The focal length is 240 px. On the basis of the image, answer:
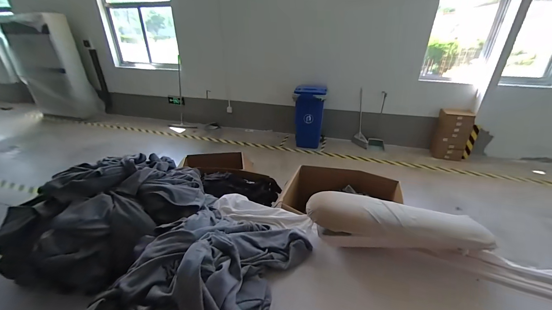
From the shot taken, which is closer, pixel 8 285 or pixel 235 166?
pixel 8 285

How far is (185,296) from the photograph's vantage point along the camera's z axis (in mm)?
582

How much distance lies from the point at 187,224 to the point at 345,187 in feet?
3.68

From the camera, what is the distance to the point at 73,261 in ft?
2.74

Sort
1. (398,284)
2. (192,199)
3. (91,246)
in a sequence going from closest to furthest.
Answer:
(398,284) < (91,246) < (192,199)

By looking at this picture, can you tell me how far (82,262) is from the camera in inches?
33.87

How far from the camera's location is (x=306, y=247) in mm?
873

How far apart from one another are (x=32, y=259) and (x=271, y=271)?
863mm

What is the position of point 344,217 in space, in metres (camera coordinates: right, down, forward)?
(0.229, 0.211, 0.813)

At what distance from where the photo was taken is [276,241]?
2.946 feet

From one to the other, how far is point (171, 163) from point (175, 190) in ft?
0.92

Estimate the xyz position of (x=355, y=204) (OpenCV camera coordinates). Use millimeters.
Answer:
(267, 168, 815)

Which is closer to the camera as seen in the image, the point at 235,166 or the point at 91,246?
the point at 91,246

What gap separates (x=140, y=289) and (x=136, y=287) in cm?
1.6

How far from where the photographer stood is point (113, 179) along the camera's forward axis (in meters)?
1.03

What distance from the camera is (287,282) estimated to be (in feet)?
2.52

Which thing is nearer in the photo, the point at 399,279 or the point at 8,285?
the point at 399,279

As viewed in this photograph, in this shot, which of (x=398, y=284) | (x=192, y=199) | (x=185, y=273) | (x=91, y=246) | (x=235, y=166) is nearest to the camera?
(x=185, y=273)

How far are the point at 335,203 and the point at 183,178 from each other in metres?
0.72

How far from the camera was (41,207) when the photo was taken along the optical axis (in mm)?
883

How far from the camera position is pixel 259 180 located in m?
1.78

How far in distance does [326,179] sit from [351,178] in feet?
0.55

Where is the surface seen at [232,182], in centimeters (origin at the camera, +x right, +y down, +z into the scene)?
(-30.9, 19.6, 173.2)
